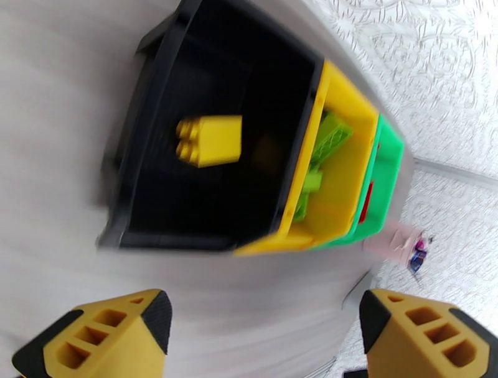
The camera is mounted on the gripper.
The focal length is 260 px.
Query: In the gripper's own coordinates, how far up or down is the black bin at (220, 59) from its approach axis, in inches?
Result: up by 3.3 inches
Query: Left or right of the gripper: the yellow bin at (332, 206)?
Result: right
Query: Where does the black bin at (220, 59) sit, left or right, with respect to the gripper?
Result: left
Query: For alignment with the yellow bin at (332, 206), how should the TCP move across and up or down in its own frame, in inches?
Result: right by 3.3 inches / down by 2.8 inches
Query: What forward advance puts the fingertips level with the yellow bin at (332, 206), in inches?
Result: about 7.2 inches
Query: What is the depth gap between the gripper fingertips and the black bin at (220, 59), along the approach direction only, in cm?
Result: about 17.4 centimetres
